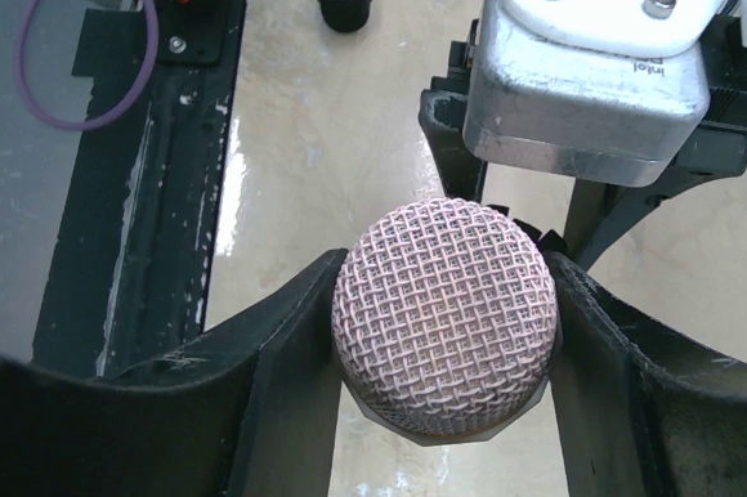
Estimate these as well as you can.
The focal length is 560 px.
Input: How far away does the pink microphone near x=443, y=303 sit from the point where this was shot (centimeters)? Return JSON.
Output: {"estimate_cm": 11.3}
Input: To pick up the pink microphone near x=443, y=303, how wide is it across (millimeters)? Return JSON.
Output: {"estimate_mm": 46}
